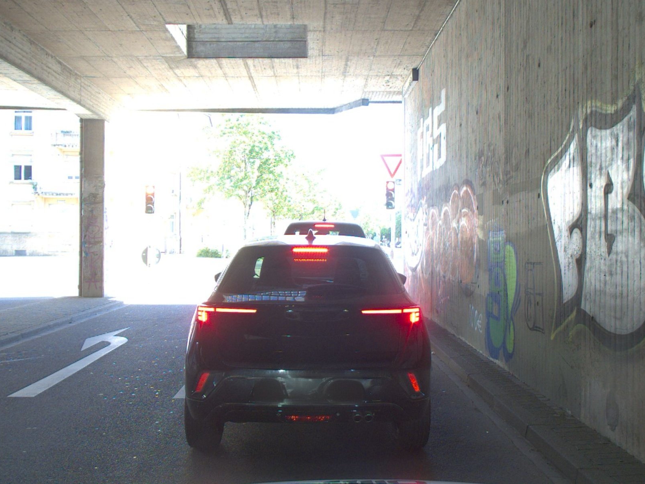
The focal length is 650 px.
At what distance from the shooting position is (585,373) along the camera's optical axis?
526cm

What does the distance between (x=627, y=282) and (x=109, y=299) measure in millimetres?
12726

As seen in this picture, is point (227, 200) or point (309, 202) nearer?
point (227, 200)

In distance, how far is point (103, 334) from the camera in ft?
33.6

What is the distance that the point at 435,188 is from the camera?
11775 millimetres

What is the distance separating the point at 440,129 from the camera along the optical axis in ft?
37.2

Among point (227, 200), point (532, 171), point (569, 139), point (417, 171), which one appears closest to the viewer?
point (569, 139)

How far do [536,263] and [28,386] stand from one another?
5320 millimetres

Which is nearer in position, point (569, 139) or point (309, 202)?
point (569, 139)

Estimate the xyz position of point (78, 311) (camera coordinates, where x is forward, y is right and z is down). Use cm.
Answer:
(1262, -467, 128)

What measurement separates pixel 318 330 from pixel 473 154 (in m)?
5.45

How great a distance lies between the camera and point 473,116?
8996 mm

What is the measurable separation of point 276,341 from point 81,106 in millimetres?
11173

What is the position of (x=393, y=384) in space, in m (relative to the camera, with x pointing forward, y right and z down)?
(4.38, 0.48, 0.91)

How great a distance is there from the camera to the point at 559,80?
5.84 m

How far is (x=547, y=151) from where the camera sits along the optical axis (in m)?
6.11

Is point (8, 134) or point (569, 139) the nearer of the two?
point (569, 139)

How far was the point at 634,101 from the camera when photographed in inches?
176

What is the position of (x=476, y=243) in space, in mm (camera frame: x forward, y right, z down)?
(8817, 2103, 14)

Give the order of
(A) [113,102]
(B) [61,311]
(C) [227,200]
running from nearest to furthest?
(B) [61,311] → (A) [113,102] → (C) [227,200]

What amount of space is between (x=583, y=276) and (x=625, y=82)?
1.55 meters

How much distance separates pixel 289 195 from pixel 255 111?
43.3m

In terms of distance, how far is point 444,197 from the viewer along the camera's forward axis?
432 inches
